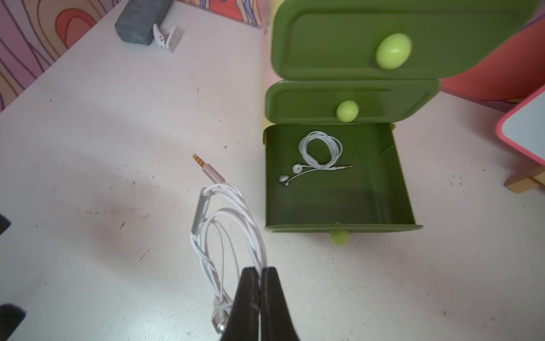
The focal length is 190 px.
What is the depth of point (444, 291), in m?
0.267
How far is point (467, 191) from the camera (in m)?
0.320
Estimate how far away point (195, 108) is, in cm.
37.0
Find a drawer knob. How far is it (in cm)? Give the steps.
Location: (394, 49)
Edges: (383, 40), (404, 62)
Span in the image = √((404 − 383)² + (62 − 40)²) = 30 px
Physical span ≈ 2.5 cm
Depth = focal length × physical span ÷ span in the image = 190 × 2.5 ÷ 30 = 15.8 cm
